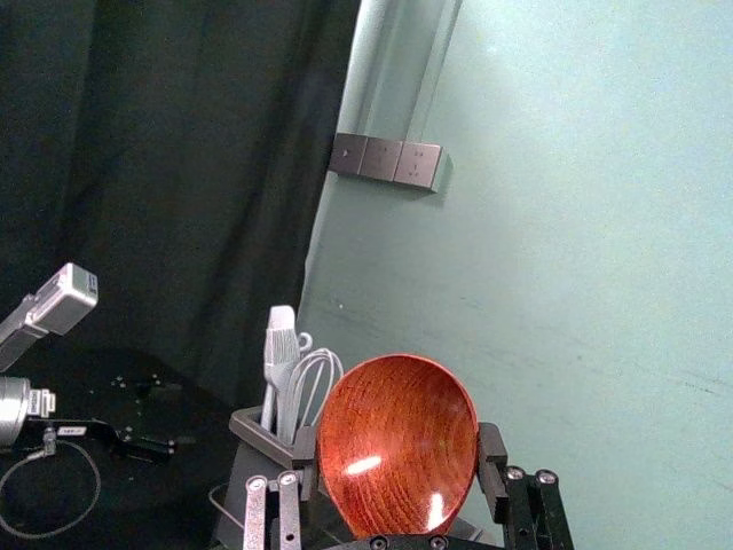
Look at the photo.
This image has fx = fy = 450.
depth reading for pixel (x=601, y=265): 29.8 inches
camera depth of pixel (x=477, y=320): 34.0 inches
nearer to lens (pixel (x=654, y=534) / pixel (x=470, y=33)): pixel (x=654, y=534)
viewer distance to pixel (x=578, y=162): 30.8 inches
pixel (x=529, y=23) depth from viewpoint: 32.6 inches
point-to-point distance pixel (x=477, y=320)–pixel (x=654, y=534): 17.0 inches
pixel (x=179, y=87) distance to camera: 30.6 inches
